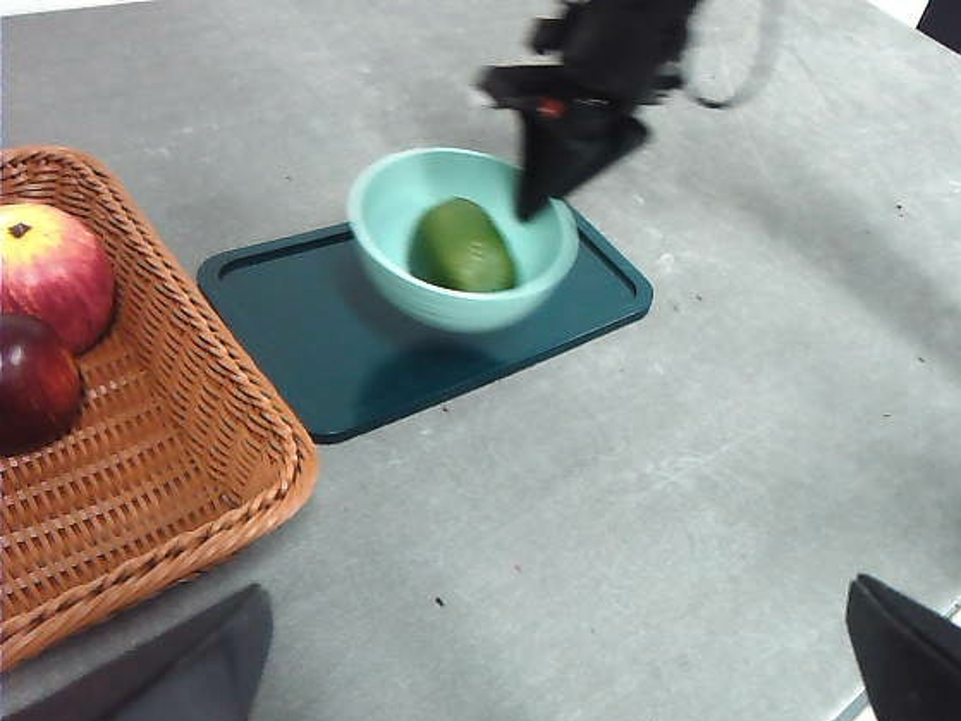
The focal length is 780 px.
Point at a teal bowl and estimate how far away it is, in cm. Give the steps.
Pixel: (385, 190)
Edges: (368, 168), (543, 305)
Size in pixels = sqrt((543 - 368)^2 + (305 - 168)^2) = 222 px
True size ≈ 12.7 cm
Distance = focal length * true size / size in pixels = 780 * 12.7 / 222 = 44.6 cm
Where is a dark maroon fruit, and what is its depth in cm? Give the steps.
Pixel: (30, 382)
Edges: (42, 322), (42, 444)
Size in pixels = 444 - 322 = 122 px
True size ≈ 5.8 cm
Distance = focal length * true size / size in pixels = 780 * 5.8 / 122 = 37.1 cm
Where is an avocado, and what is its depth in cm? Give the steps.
Pixel: (461, 246)
Edges: (410, 246), (506, 246)
Size in pixels = 506 - 410 = 96 px
True size ≈ 5.8 cm
Distance = focal length * true size / size in pixels = 780 * 5.8 / 96 = 47.1 cm
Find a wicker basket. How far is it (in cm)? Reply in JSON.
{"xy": [155, 465], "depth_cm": 38.9}
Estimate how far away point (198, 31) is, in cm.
68.1
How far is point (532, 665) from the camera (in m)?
0.37
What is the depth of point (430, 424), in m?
0.45
